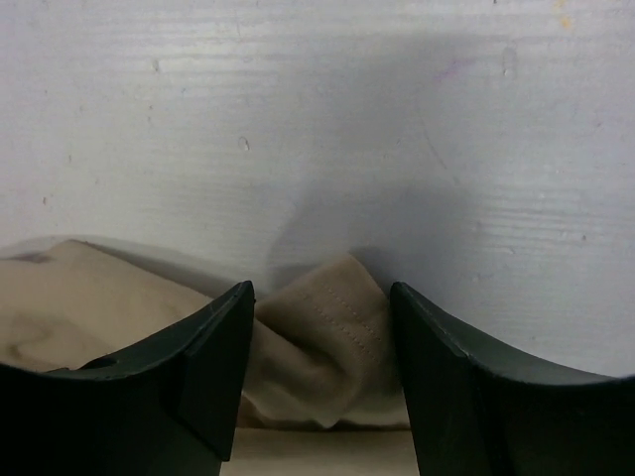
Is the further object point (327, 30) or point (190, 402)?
point (327, 30)

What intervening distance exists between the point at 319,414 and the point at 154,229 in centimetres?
10.1

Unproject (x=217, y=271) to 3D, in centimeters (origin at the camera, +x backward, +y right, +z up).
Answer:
(-16.6, -4.6, -1.1)

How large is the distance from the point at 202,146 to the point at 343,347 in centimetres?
9.1

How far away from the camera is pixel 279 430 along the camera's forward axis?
0.533 feet

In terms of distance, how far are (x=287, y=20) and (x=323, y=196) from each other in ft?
0.192

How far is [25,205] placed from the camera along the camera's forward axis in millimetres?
174

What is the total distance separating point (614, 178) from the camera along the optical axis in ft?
0.395

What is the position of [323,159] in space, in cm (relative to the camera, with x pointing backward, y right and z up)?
(-13.8, -0.1, 3.0)

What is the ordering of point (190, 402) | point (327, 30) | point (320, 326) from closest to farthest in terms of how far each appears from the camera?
point (190, 402), point (327, 30), point (320, 326)

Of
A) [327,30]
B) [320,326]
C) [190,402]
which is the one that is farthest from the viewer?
[320,326]

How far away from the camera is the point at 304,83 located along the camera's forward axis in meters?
0.129

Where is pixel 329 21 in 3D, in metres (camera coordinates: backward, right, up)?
(-0.120, 0.001, 0.069)

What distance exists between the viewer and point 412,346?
116mm

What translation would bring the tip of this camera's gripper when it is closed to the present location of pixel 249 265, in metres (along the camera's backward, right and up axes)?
(-0.012, -0.030, 0.009)

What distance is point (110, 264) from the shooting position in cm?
16.6

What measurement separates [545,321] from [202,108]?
0.148 m

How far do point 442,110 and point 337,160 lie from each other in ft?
0.123

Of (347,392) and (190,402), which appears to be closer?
(190,402)

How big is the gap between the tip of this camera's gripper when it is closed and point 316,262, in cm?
1.2

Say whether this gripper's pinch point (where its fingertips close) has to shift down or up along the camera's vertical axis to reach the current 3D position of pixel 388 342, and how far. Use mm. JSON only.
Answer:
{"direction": "down", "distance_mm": 19}

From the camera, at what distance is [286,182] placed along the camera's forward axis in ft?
0.472

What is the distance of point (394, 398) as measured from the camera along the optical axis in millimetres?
153

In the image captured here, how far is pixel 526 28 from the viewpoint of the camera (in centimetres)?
11.0

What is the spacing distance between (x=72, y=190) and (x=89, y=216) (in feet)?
0.041

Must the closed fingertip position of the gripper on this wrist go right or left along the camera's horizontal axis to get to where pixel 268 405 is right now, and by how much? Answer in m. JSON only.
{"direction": "left", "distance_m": 0.021}

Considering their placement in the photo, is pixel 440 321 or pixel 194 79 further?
pixel 194 79
